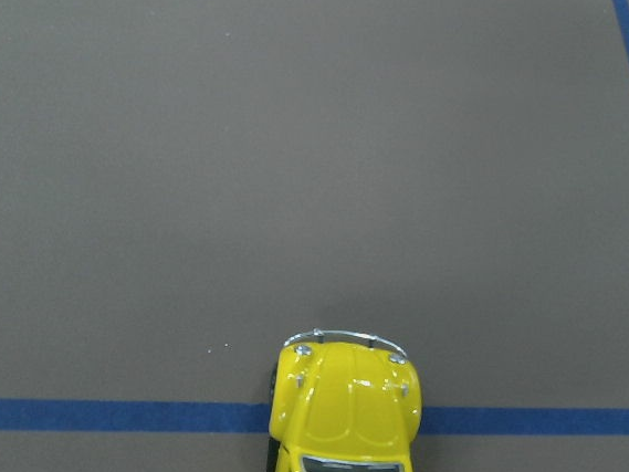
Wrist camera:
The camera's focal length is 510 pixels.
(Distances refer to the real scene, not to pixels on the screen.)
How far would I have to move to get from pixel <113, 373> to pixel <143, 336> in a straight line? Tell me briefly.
Around 1.6 cm, point to point.
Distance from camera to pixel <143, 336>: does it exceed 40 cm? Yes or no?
No.
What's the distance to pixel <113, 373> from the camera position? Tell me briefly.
I'd estimate 17.8 cm.
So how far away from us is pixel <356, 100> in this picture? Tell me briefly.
Around 23.7 cm.
